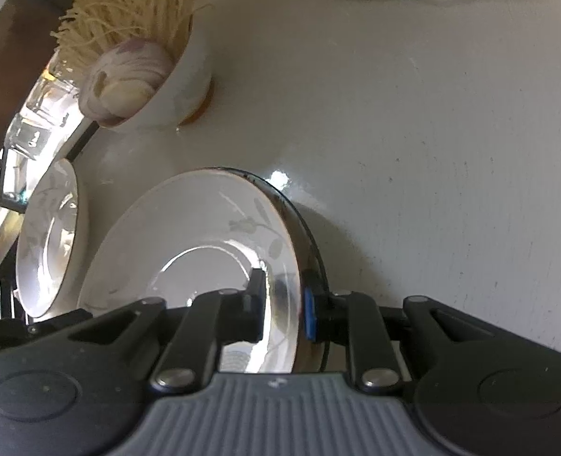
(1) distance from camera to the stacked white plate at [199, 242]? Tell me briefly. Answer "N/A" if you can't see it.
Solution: Roughly 20.3 centimetres.
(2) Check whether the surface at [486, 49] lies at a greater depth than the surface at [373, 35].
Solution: No.
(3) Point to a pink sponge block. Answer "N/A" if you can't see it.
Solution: N/A
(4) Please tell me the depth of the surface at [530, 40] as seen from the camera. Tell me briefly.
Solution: The surface at [530, 40] sits about 15.1 centimetres away.
